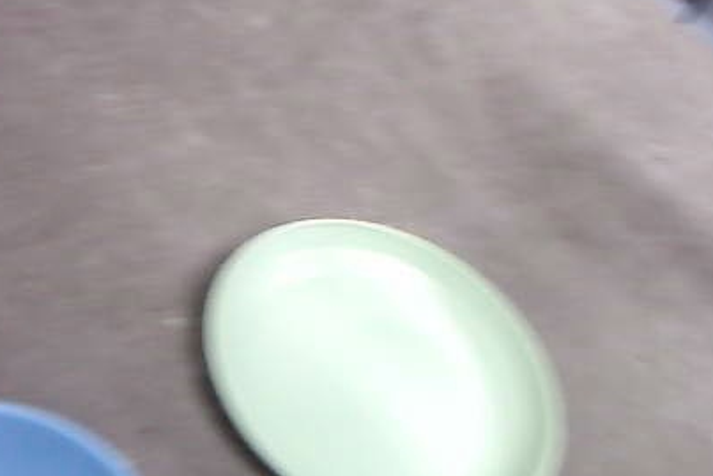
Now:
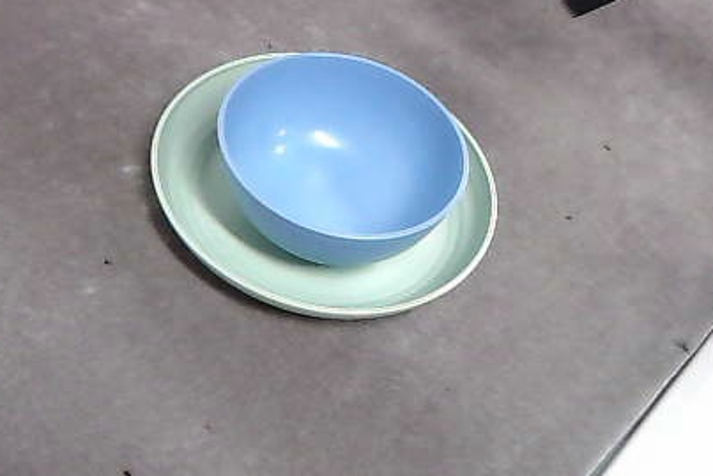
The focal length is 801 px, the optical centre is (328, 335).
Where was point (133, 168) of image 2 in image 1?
[179, 321]
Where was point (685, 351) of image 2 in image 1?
out of view
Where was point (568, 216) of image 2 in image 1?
[614, 434]
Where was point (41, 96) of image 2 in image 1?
[89, 224]
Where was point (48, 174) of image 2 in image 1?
[89, 316]
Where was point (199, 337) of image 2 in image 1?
out of view
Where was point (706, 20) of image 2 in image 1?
out of view
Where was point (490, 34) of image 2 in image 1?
[537, 224]
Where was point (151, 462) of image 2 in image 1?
out of view
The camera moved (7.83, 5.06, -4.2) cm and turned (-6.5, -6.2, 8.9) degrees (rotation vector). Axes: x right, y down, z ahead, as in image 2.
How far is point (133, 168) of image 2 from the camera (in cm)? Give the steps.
Same point in image 1: (179, 321)
Lens distortion: small
With the camera's turn undone = (179, 321) rotated by (6.5, 6.2, -8.9) degrees = (259, 247)
Shift in x = 259 - 133 = 126 px
Pixels from centre = 259 - 328 = -69 px
Depth = (focal length * move right - pixels from centre * move ahead) / shift = (801 * 7.83 - (-69) * (-4.2)) / 126 = (6271.83 - 289.8) / 126 = 5982.03 / 126 = 47.5 cm
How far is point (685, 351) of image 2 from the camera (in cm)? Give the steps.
Same point in image 1: out of view, so can't triangulate
Depth by eye: about 47.5 cm
